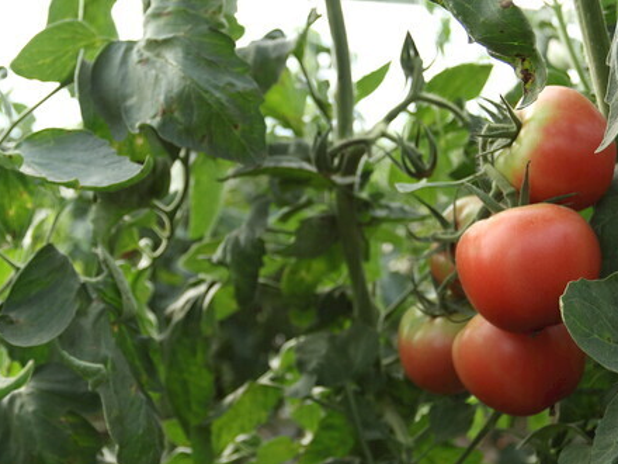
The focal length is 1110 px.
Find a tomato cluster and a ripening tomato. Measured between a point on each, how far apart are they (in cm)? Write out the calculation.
Tomato cluster: pixel (517, 269), depth ≈ 58.4 cm
Ripening tomato: pixel (526, 263), depth ≈ 58.2 cm
Offset across the image ≈ 0.5 cm
Depth offset = 58.4 - 58.2 = 0.2 cm
Straight-line distance = sqrt(offset across the image^2 + depth offset^2) = sqrt(0.5^2 + 0.2^2) = 0.5 cm
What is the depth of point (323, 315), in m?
0.90
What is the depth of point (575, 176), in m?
0.61
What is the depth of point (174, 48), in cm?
65.2
